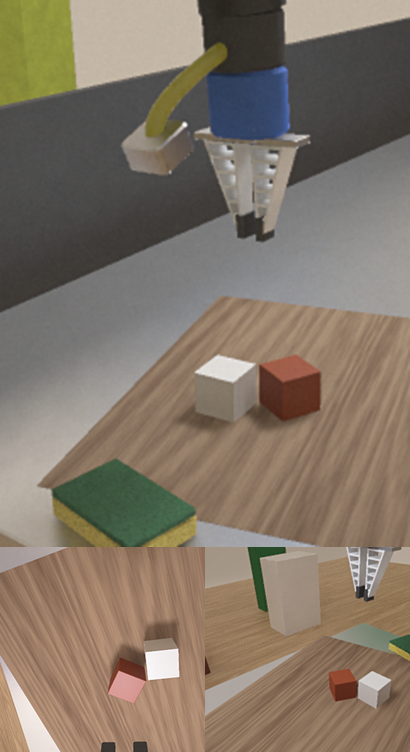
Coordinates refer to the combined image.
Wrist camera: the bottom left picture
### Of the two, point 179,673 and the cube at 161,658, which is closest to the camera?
The cube at 161,658.

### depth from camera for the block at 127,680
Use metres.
0.270 metres.

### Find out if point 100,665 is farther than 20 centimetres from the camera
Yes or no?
Yes.

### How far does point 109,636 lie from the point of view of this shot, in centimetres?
29.3 centimetres.

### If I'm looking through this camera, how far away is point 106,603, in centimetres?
27.4 centimetres.

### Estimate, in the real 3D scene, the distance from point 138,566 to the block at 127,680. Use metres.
0.155 metres.

